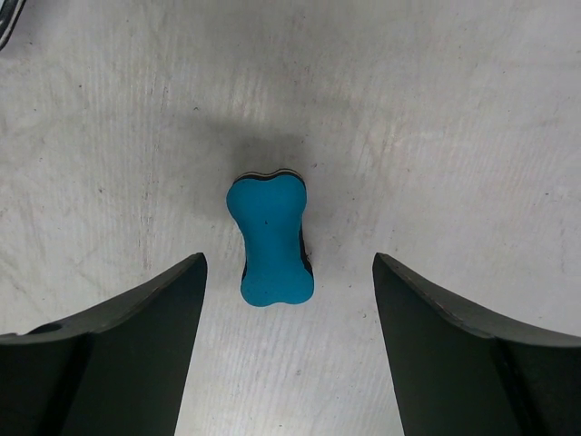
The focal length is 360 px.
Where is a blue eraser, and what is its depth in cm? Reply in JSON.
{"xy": [265, 203], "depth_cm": 17.3}
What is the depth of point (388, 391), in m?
0.241
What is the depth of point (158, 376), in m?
0.098
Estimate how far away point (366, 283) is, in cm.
21.2
